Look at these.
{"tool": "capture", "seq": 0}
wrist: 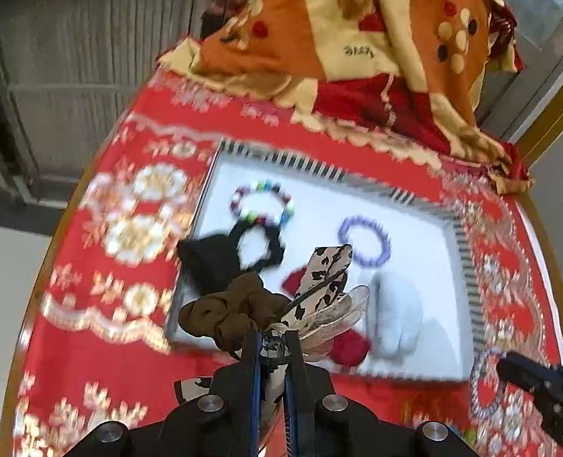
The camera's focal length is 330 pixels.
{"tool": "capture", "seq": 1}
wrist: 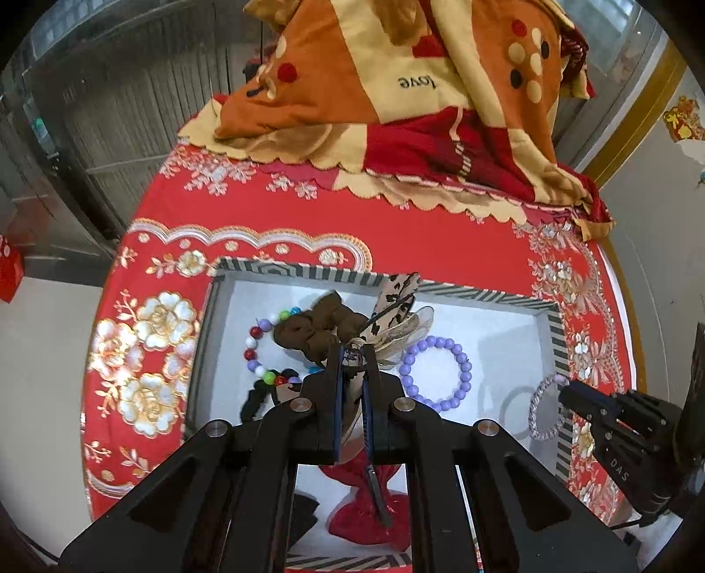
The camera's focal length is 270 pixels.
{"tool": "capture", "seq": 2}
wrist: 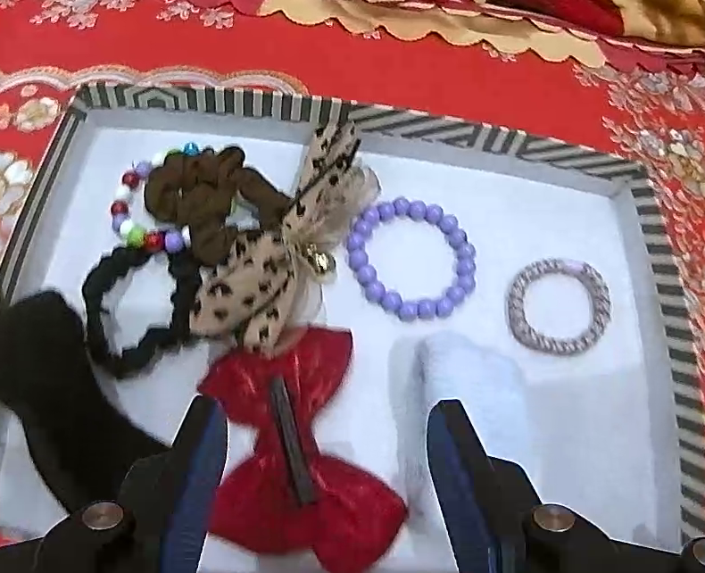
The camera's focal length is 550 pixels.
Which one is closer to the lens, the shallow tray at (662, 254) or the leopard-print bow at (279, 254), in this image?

leopard-print bow

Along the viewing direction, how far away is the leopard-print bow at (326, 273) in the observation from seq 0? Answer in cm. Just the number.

15.2

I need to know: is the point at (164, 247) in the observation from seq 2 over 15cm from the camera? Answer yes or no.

Yes

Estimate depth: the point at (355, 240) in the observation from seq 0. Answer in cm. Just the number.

37.0

